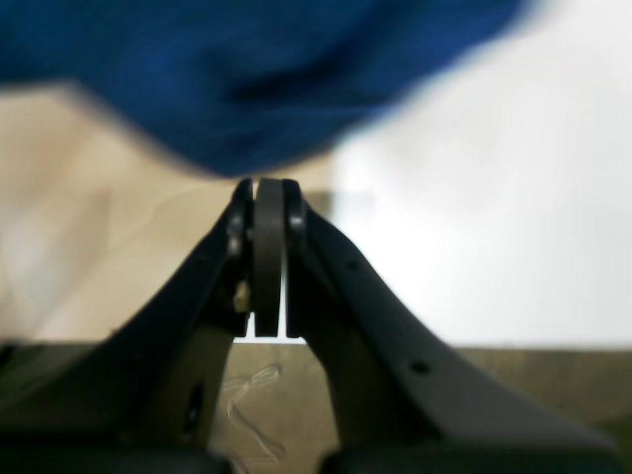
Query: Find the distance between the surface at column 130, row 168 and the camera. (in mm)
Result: 133
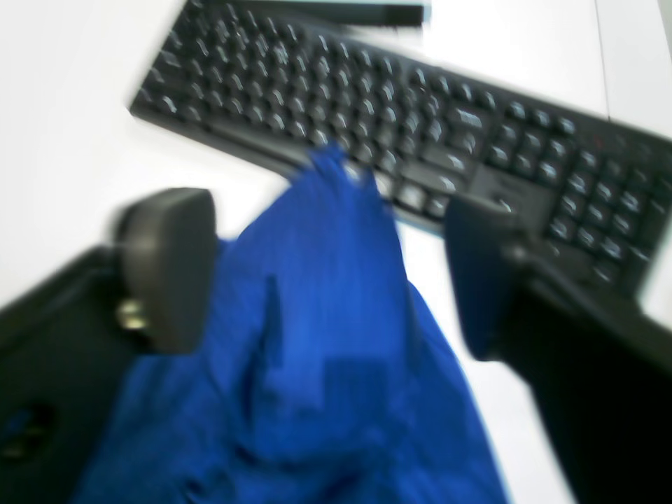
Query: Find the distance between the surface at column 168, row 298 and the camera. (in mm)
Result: 76
